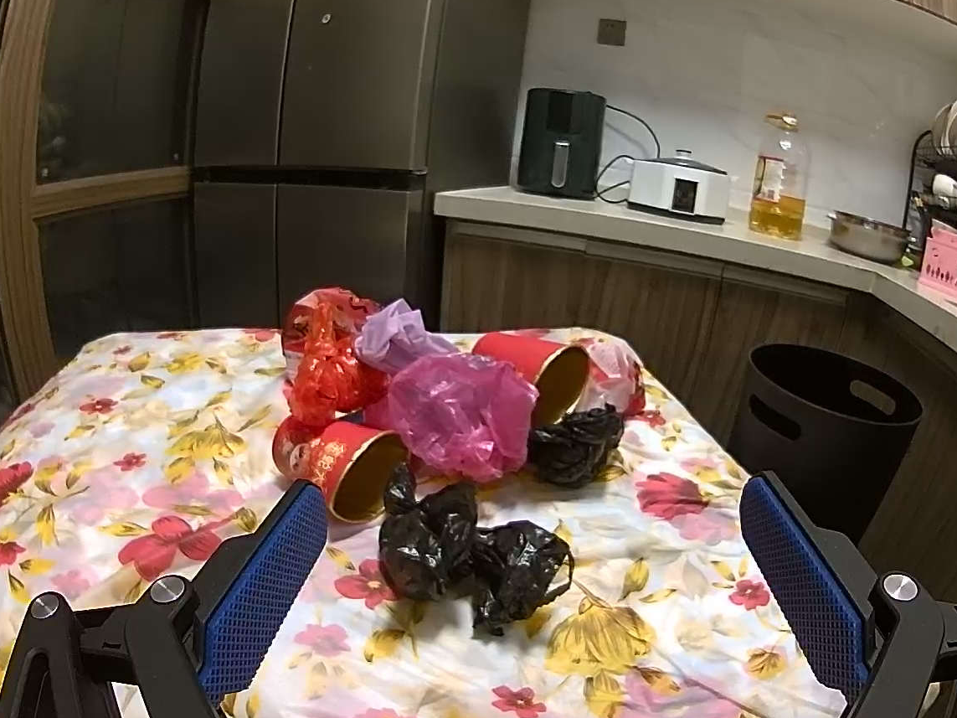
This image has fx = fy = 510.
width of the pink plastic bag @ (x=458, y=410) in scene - 10.2 cm.
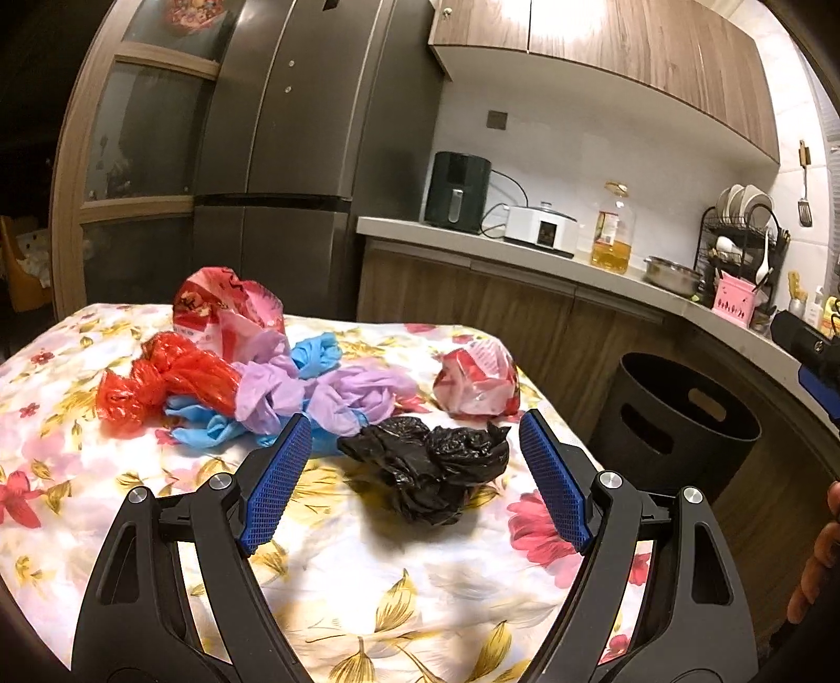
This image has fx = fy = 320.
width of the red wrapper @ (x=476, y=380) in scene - 8.6 cm.
